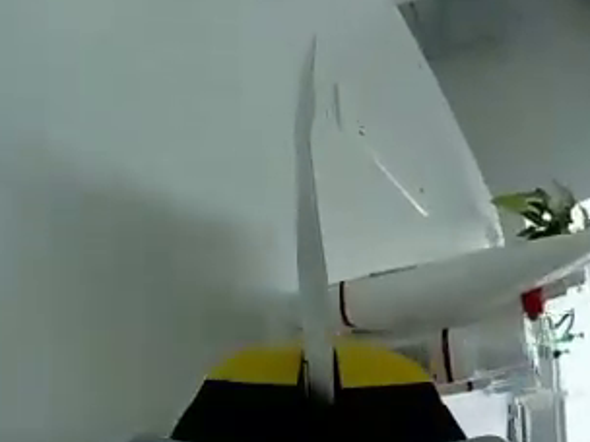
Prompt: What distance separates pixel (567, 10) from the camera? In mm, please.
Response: Its depth is about 2327 mm.

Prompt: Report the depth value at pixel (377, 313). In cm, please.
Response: Close to 19.3 cm.

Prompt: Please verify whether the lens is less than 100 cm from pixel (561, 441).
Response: nope

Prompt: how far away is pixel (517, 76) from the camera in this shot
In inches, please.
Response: The depth is 97.7 in.

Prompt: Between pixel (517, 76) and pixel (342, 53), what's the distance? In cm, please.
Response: approx 269.6 cm

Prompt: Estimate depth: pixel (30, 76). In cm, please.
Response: 12.2 cm or so.

